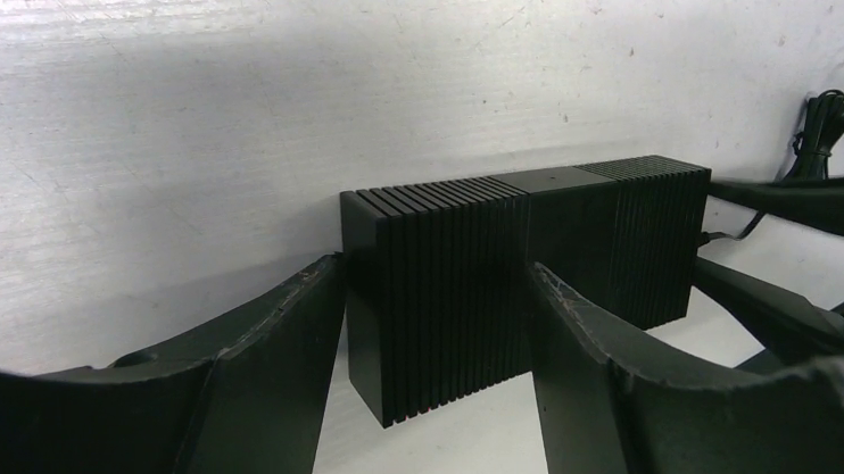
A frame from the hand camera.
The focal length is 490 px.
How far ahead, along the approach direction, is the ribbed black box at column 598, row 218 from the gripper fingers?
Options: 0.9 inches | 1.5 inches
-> 0.9 inches
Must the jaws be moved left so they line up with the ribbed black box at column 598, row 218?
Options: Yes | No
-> No
